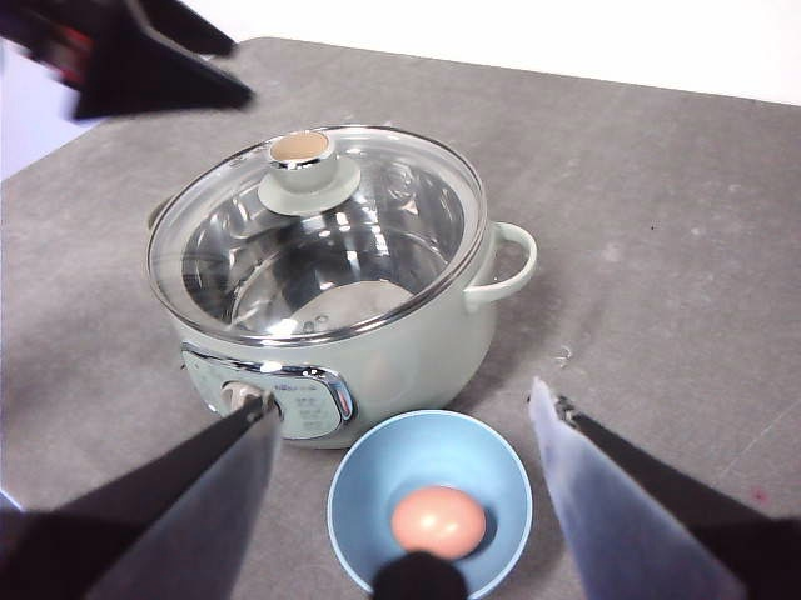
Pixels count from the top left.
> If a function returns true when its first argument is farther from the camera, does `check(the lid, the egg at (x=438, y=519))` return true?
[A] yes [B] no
A
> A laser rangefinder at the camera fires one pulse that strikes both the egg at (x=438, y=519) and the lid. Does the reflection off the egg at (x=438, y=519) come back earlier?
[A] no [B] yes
B
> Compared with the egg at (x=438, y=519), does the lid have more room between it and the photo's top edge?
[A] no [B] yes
A
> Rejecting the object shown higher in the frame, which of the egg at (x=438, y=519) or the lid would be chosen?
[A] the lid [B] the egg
B
